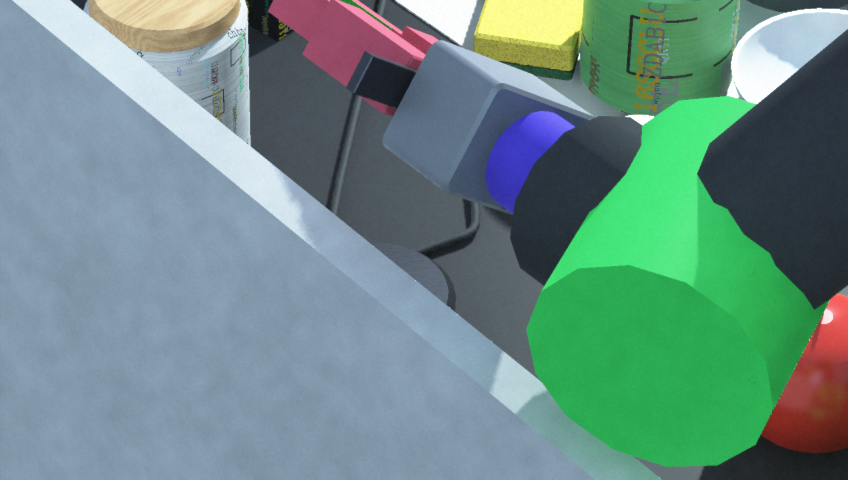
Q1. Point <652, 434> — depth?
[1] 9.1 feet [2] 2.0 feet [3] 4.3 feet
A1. [3]

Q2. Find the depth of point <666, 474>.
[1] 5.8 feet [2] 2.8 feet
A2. [1]

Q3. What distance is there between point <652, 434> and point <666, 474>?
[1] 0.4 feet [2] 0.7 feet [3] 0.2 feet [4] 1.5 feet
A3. [4]

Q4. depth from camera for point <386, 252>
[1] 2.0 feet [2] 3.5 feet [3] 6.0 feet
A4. [3]

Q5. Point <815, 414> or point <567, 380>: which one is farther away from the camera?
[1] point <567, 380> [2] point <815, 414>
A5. [2]

